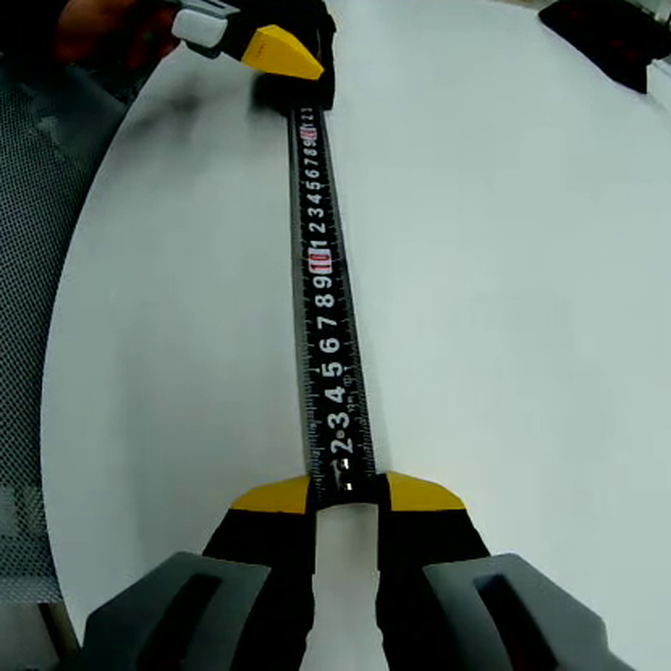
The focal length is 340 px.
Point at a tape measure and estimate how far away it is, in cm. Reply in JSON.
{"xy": [341, 468], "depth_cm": 10.8}
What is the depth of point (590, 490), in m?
0.116
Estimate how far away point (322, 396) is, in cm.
11.9
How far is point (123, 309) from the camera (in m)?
0.162
